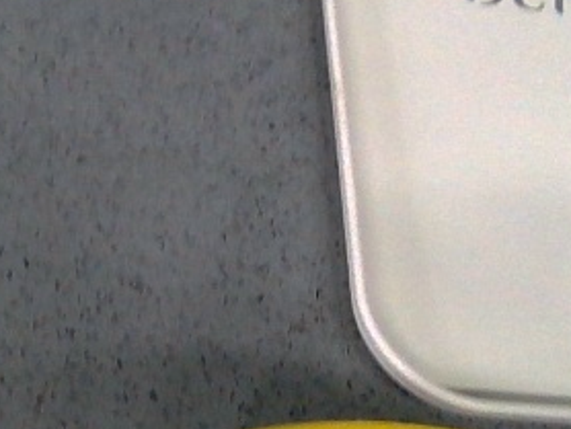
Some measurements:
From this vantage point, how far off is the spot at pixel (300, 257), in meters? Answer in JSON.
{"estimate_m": 0.258}
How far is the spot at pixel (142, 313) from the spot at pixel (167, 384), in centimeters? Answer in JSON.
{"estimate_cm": 2.3}
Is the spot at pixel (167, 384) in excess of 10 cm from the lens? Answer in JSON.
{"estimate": true}
